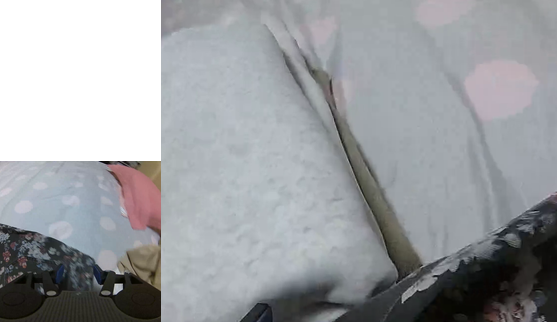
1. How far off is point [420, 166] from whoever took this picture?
~0.311 m
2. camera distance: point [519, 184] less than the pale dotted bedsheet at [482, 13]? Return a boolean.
True
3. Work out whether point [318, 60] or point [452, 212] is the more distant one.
Point [318, 60]
